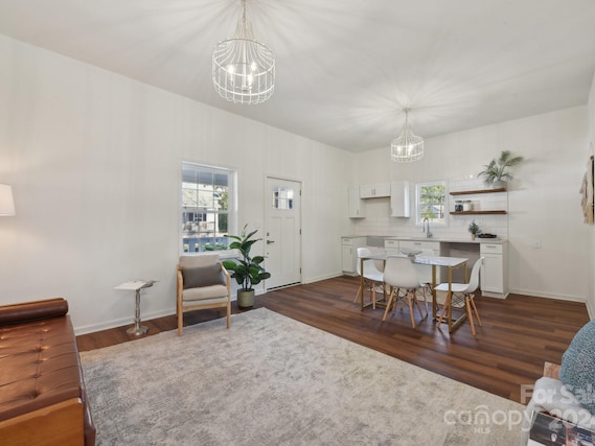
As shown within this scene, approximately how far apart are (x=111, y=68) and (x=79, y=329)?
10.1 ft

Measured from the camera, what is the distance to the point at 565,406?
1159 millimetres

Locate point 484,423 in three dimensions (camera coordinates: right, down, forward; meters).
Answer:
(1.19, 1.28, 1.79)

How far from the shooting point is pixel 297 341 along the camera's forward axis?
3025 mm

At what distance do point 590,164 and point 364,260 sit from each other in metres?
2.99

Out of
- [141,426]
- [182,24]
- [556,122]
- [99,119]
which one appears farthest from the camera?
[556,122]

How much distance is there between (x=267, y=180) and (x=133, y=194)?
2.23m

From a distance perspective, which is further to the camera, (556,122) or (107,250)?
(556,122)

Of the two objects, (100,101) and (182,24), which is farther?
(100,101)

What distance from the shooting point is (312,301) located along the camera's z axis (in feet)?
14.8

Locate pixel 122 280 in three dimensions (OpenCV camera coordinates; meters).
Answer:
(-2.18, 0.72, 3.46)

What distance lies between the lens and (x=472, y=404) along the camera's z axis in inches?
77.2

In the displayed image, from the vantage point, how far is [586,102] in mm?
4275

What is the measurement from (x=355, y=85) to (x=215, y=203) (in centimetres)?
271

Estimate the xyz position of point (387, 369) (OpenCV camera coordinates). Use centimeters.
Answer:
(78, 127, 244)

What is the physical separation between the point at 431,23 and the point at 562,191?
12.6 ft

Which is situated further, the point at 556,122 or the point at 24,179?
the point at 556,122

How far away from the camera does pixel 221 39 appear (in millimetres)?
2792

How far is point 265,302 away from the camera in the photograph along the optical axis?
4.48 meters

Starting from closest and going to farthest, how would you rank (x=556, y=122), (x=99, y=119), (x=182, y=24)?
(x=182, y=24)
(x=99, y=119)
(x=556, y=122)

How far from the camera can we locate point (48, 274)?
2976 millimetres

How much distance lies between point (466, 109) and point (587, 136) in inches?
70.7

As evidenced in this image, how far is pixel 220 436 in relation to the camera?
168cm
